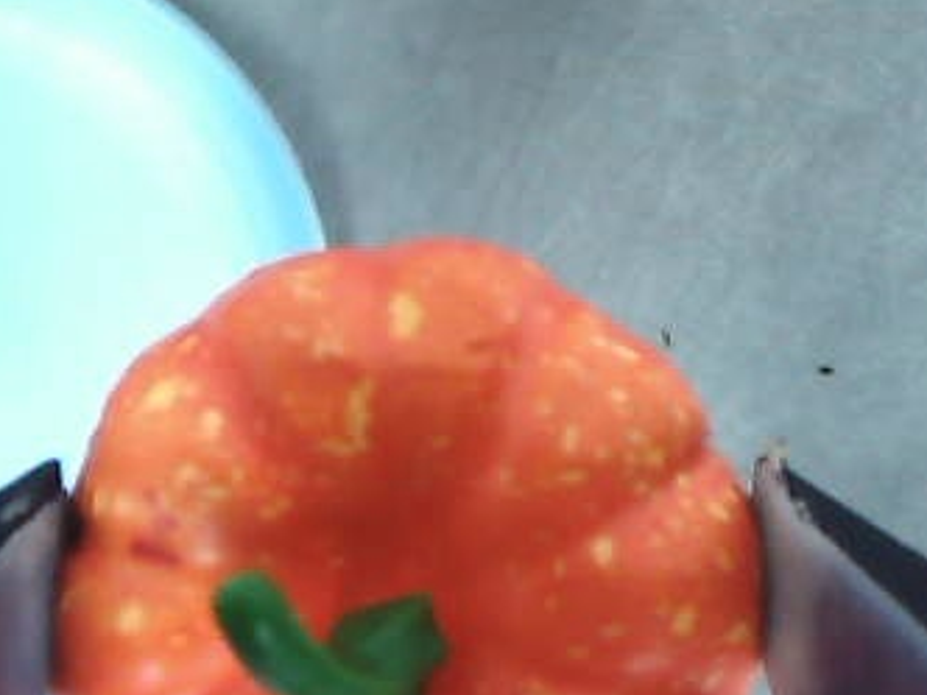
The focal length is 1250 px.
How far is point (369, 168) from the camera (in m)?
0.35
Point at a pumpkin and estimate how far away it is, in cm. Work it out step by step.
Pixel: (406, 551)
Edges: (65, 581), (758, 581)
Span in pixels = 758 - 65 = 693 px
Real span ≈ 6.9 cm
Depth = focal length × real span / span in pixels = 1250 × 6.9 / 693 = 12.4 cm
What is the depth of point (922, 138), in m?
0.40
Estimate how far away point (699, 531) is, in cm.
12.5
